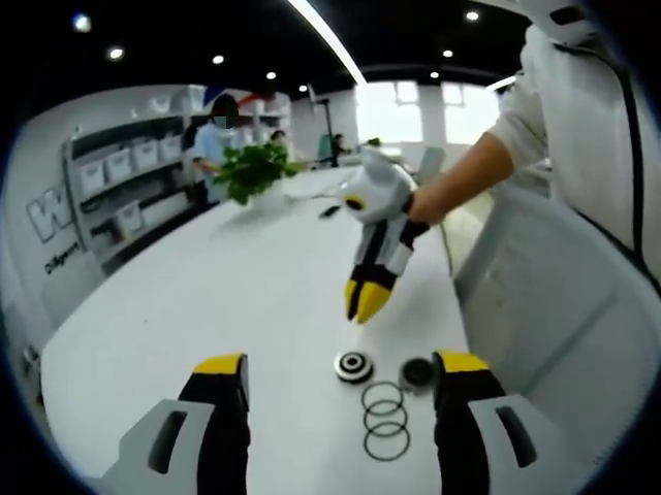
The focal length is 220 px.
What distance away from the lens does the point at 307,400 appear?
199 mm

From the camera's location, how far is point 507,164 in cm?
23.9

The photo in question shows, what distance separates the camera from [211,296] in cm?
38.9

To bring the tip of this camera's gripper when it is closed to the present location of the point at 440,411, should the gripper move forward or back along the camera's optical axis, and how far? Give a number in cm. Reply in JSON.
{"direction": "back", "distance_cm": 4.8}

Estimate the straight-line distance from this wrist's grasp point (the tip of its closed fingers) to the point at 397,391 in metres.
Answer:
0.136

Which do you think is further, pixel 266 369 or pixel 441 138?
pixel 441 138

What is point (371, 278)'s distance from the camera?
0.240 metres

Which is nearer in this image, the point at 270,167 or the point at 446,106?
the point at 270,167

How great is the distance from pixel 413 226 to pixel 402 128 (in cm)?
509.5

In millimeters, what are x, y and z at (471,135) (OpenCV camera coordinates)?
(3102, -2716, 3818)

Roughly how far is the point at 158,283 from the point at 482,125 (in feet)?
19.229

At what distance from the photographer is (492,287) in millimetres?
264

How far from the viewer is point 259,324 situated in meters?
0.314

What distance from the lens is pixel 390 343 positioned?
257 mm

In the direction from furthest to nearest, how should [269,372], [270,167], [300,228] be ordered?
[270,167] > [300,228] > [269,372]

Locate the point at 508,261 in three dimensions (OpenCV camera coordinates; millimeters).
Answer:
(245, 11, 243)

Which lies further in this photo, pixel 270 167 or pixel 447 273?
pixel 270 167

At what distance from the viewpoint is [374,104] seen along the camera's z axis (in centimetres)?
418.8

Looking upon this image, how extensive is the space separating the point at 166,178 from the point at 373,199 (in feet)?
9.513

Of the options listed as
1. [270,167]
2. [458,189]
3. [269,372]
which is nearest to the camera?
[269,372]

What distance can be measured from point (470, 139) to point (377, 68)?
2.613m

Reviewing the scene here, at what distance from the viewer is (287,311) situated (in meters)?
0.335

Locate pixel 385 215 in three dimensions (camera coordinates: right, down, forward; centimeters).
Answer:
(5.8, -4.6, 25.3)

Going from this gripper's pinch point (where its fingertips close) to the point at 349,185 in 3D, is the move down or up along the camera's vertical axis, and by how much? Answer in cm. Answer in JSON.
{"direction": "up", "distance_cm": 13.7}

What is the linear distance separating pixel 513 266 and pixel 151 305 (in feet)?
2.296

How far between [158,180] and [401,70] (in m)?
5.277

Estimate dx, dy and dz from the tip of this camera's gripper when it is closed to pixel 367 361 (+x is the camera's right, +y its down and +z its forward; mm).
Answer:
(30, 61, 105)
